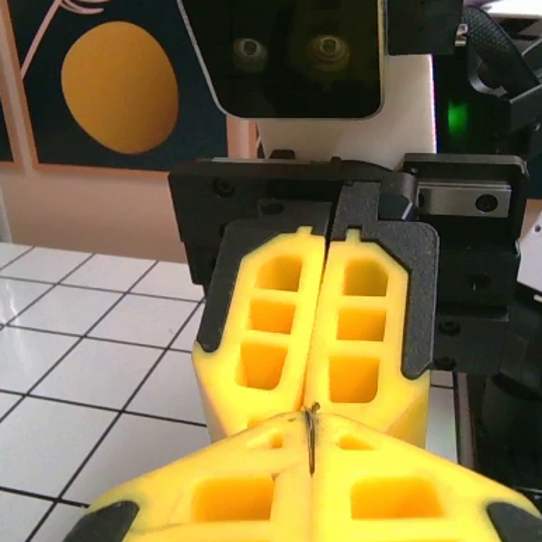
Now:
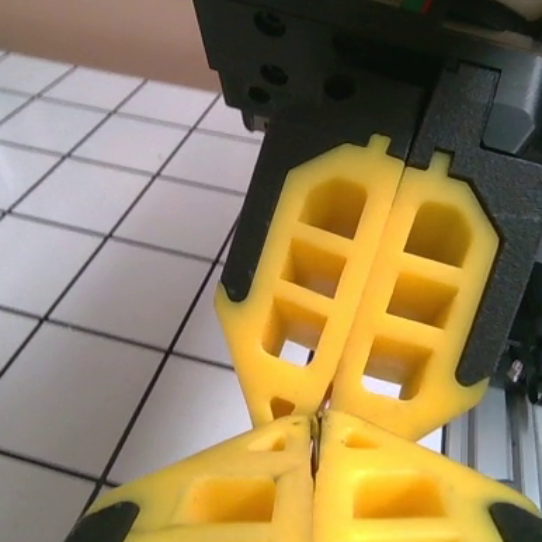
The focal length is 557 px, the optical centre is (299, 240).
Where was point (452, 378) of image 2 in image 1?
moved
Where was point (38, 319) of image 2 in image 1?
[52, 500]
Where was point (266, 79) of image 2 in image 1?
moved
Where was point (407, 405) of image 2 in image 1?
moved
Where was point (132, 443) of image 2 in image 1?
out of view
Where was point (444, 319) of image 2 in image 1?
moved
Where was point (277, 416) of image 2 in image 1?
moved
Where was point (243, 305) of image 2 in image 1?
moved
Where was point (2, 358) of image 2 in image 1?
out of view
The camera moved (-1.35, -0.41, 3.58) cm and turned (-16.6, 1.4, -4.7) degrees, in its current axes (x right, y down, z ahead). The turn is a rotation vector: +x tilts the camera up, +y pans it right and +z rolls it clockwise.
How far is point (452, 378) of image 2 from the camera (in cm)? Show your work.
In image 1: it moved, so can't triangulate
Estimated depth ≈ 9.5 cm
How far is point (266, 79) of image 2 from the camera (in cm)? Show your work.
In image 1: it moved, so can't triangulate
Estimated depth ≈ 12.5 cm
